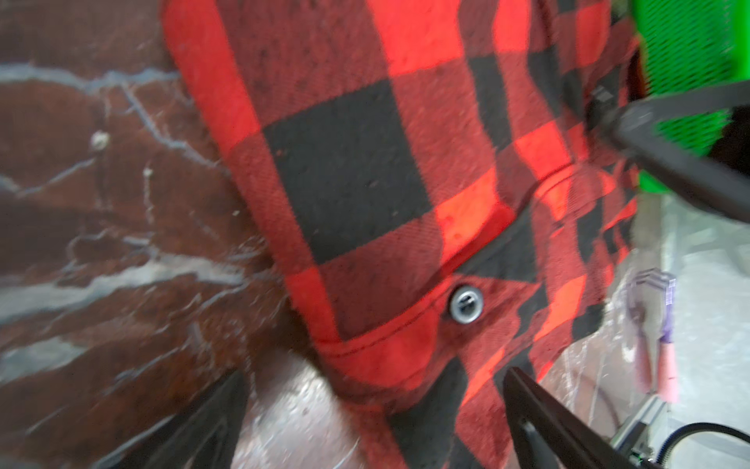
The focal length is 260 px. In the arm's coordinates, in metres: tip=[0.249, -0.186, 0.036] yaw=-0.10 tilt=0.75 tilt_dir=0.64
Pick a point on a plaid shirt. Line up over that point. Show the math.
Plaid shirt: at (402, 121)
Going straight down, the gripper lands at: (333, 354)
Offset right in the picture ≈ 0.001 m
Offset up in the picture ≈ 0.083 m
Picture right, in the arm's axes = (cos(yaw), sin(yaw)) = (cos(-0.10), sin(-0.10)) = (0.995, -0.100)
Picture up, in the arm's axes = (-sin(yaw), cos(yaw)) = (0.100, 0.995)
Move = offset right · picture right + offset up · picture up = 0.001 · (0.995, -0.100) + 0.083 · (0.100, 0.995) = (0.009, 0.082) m
Target = tip + move = (0.249, -0.186) + (0.009, 0.082) = (0.258, -0.104) m
Distance to move = √(0.009² + 0.082²) = 0.082 m
Lined up already (within 0.02 m)? 0.082 ≥ 0.02, so no
